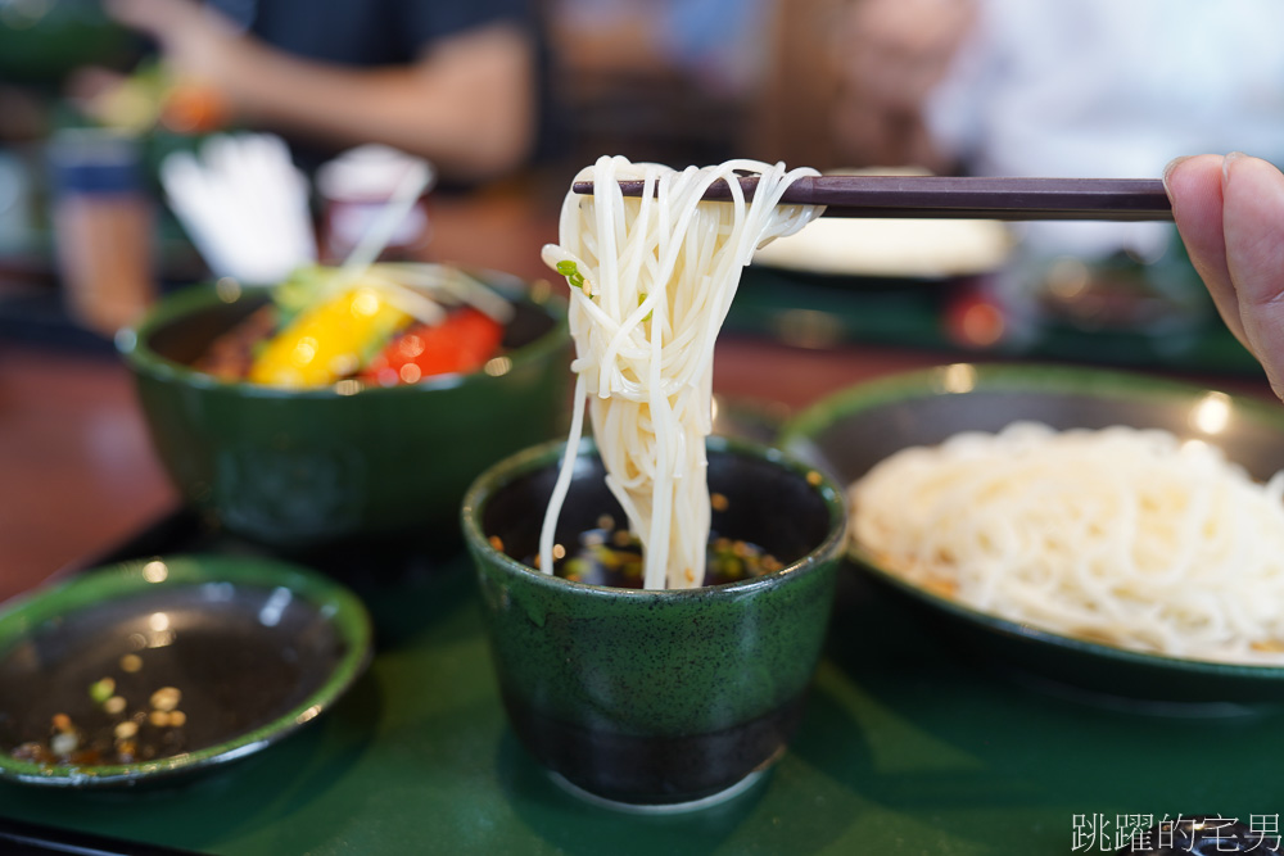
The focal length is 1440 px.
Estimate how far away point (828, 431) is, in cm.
46.5
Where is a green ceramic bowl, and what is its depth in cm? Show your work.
Position in the image: (340, 429)
Endpoints: (152, 429), (560, 425)
Size in pixels = √((560 − 152)² + (429 − 425)²) = 408 px
Real size ≈ 11.8 cm
Distance = focal length × real size ÷ size in pixels = 1440 × 11.8 ÷ 408 = 41.6 cm
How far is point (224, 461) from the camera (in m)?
0.41
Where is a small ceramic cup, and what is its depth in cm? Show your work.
Position in the image: (663, 646)
Endpoints: (491, 646), (827, 615)
Size in pixels = √((827 − 491)² + (646 − 615)²) = 337 px
Real size ≈ 7.9 cm
Distance = focal length × real size ÷ size in pixels = 1440 × 7.9 ÷ 337 = 33.8 cm
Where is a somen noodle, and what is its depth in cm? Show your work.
Position in the image: (655, 338)
Endpoints: (643, 584), (674, 172)
Size in pixels = √((674 − 643)² + (584 − 172)²) = 413 px
Real size ≈ 9.8 cm
Distance = focal length × real size ÷ size in pixels = 1440 × 9.8 ÷ 413 = 34.2 cm
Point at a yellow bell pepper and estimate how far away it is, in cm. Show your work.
Position in the image: (329, 340)
Endpoints: (251, 380), (394, 307)
Size in pixels = √((394 − 251)² + (380 − 307)²) = 161 px
Real size ≈ 5.0 cm
Distance = focal length × real size ÷ size in pixels = 1440 × 5.0 ÷ 161 = 44.7 cm
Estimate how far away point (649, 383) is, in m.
0.34
